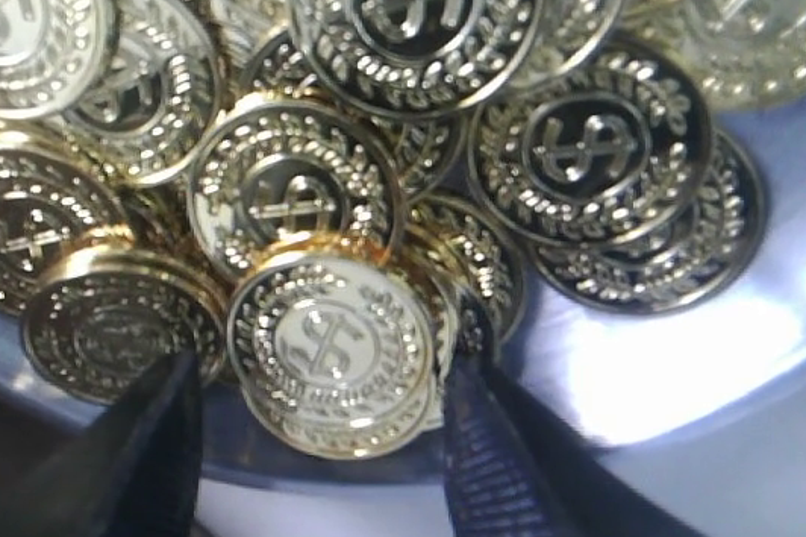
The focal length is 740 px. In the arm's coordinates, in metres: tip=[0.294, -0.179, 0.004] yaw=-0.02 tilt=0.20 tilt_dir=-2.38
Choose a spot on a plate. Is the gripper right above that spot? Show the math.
Plate: pixel (634, 381)
Going straight down, the gripper lands at: (338, 384)
Offset right in the image ≈ 0.048 m
Offset up in the image ≈ 0.002 m
Image right, in the arm's axes = (cos(yaw), sin(yaw)) = (cos(-0.02), sin(-0.02)) = (1.000, -0.020)
Image up, in the arm's axes = (-sin(yaw), cos(yaw)) = (0.020, 1.000)
Move = offset right · image right + offset up · image up = 0.048 · (1.000, -0.020) + 0.002 · (0.020, 1.000) = (0.048, 0.001) m
New position = tip + move = (0.294, -0.179) + (0.048, 0.001) = (0.342, -0.178) m
Distance to move = √(0.048² + 0.001²) = 0.048 m
Lined up (within 0.02 m)? 0.048 ≥ 0.02, so no
